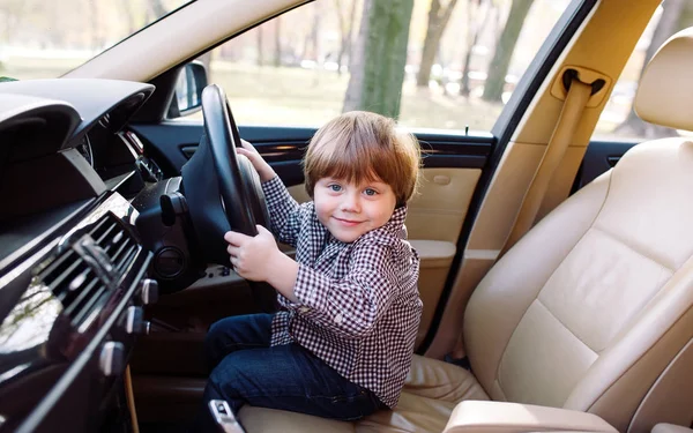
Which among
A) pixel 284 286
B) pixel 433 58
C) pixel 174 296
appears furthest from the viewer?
pixel 433 58

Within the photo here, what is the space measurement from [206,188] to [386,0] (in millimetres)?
1739

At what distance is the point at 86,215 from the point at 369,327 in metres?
0.60

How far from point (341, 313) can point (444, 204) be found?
1.12 m

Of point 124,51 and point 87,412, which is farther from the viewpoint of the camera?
point 124,51

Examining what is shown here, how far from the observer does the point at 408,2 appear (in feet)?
8.88

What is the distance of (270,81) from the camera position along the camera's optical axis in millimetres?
2723

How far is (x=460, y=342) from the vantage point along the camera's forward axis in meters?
2.22

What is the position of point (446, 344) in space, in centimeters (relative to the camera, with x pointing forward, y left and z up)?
(225, -37, -48)

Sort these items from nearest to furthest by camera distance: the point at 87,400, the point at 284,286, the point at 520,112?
the point at 87,400
the point at 284,286
the point at 520,112

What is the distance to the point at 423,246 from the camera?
2260 millimetres

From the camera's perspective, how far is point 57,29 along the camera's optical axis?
2195 mm

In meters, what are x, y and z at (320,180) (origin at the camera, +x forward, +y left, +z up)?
(1.39, 0.06, 0.08)

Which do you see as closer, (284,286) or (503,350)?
(284,286)

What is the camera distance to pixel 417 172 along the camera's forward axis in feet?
4.85

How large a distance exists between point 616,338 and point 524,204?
3.06 ft

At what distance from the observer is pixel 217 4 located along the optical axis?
1491mm

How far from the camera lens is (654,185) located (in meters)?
1.61

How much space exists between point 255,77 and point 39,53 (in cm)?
85

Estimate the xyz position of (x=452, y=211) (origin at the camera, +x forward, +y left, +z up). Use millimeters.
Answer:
(2293, -399, 17)

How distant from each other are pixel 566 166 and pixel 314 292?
1354 mm

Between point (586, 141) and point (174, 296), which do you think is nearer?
point (174, 296)

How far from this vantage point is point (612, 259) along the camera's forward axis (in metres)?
1.59
